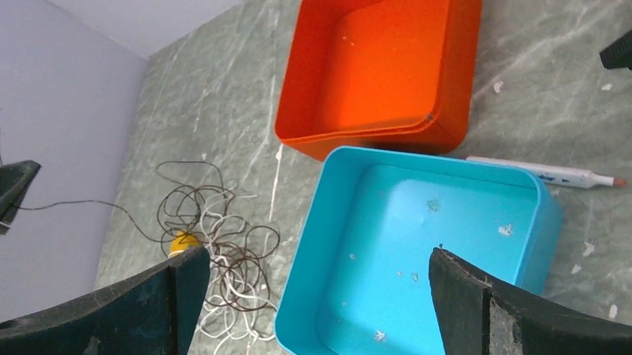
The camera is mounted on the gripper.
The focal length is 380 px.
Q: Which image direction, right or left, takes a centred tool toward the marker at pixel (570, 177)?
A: right
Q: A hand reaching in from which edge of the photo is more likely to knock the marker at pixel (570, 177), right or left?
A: right
